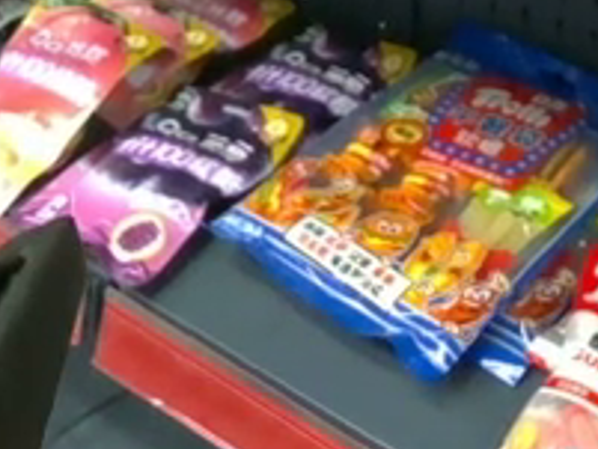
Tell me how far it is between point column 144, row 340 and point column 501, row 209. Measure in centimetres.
about 20.6 centimetres

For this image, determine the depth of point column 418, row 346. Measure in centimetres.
about 46.7 centimetres

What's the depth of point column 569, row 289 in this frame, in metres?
about 0.503 metres

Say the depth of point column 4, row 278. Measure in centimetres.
about 11.4 centimetres

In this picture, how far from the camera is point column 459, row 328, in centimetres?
about 46.4 centimetres

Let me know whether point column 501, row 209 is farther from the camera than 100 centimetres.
no

